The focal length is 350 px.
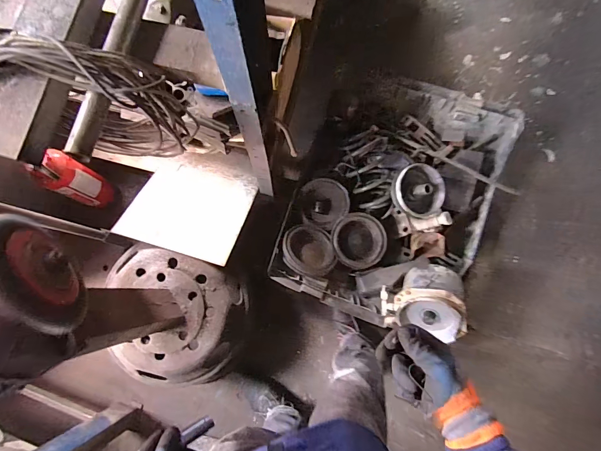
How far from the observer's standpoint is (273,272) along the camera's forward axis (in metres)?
1.244

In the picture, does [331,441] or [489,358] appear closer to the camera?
[331,441]

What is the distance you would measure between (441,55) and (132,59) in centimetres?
142.5

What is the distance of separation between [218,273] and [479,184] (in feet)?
3.249

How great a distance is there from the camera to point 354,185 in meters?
1.318

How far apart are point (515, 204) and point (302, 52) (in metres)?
0.974

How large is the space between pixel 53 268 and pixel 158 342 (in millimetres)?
816

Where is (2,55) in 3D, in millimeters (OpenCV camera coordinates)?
(-457, -261, 501)

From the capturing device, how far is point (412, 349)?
473 millimetres

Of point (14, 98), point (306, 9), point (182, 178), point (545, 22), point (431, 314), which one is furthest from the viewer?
point (545, 22)

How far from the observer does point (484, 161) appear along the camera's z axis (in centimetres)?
140.2

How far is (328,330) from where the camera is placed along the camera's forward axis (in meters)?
1.360

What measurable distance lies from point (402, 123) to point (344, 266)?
0.593 metres

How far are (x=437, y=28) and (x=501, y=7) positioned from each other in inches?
10.31

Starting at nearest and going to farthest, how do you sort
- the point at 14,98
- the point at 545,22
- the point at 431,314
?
the point at 14,98
the point at 431,314
the point at 545,22

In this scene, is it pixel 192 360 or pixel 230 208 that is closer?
pixel 192 360

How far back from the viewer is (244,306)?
113.4 cm

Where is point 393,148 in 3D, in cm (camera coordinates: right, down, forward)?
(33.5, -28.3, 132.4)

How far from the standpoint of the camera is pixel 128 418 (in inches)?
47.76

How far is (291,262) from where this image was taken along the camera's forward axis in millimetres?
1237

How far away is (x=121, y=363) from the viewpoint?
1.070 metres

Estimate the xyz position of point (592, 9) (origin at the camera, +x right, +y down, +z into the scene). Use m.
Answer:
(1.181, -0.880, 1.551)

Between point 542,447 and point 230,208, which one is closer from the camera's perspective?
point 230,208
